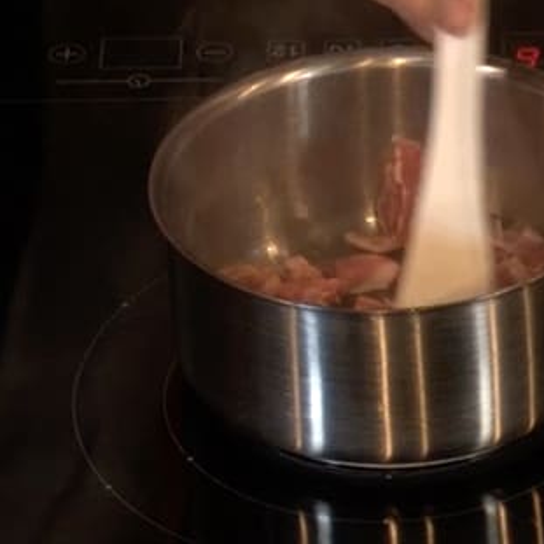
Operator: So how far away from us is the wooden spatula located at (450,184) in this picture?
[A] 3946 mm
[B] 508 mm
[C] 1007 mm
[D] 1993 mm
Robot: C
